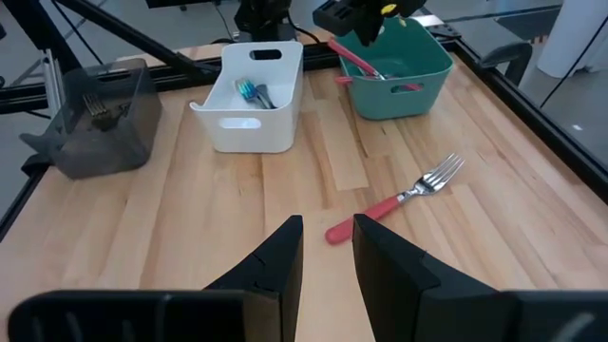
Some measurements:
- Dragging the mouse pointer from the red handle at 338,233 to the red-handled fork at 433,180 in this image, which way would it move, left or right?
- Right
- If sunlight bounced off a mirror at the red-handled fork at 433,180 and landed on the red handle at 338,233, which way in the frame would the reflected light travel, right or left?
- Left
